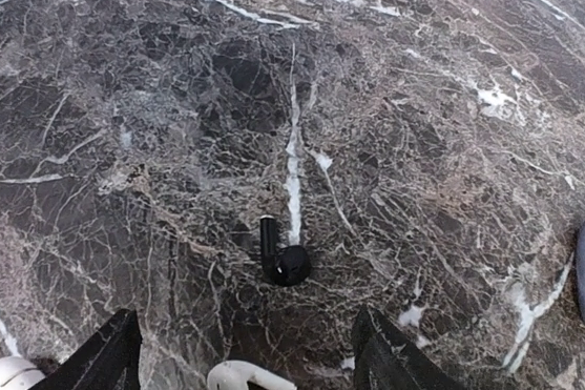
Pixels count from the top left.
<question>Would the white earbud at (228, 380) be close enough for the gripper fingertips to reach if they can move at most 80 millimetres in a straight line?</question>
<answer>Yes.</answer>
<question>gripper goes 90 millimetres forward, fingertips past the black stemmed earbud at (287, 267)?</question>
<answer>Yes.</answer>
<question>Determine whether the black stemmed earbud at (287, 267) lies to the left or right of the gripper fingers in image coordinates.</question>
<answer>Right.</answer>
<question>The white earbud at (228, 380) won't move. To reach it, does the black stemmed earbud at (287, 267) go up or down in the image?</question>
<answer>Down.</answer>
